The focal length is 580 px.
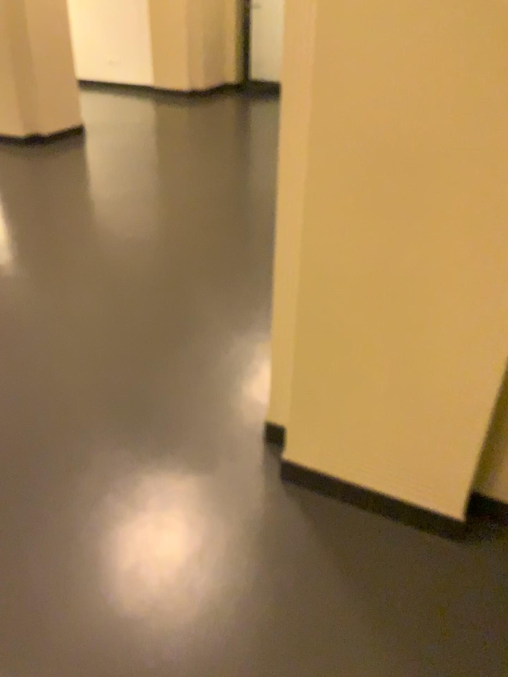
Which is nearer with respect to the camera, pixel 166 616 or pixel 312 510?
pixel 166 616

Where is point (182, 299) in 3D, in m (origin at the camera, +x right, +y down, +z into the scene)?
(-0.36, -0.16, 2.91)

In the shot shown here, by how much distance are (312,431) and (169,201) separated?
2919 mm

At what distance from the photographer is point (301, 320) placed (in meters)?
1.51

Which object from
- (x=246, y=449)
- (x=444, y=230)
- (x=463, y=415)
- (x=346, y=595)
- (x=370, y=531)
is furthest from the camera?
(x=246, y=449)

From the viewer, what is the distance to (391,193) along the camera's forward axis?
4.10 feet

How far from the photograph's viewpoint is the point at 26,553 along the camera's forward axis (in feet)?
5.30

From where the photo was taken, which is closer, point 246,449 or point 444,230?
point 444,230

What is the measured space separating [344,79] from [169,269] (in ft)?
6.93

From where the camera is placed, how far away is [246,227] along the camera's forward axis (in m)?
3.77

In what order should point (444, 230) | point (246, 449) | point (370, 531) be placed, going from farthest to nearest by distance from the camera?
point (246, 449), point (370, 531), point (444, 230)

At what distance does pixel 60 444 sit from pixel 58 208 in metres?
2.50

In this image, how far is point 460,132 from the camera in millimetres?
1130

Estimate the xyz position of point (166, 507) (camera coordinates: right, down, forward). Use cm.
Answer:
(-26, 54, 176)

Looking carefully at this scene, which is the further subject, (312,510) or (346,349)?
(312,510)

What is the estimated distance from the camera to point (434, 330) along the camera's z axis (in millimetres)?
1355

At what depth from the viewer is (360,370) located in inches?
59.2

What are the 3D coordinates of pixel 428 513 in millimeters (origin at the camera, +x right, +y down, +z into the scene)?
(495, 513, 1624)

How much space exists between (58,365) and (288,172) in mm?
1378

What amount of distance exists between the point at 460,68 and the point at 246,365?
5.06 feet

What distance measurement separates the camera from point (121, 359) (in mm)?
2430

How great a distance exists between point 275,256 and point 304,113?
0.38 m

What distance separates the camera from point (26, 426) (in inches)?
81.2
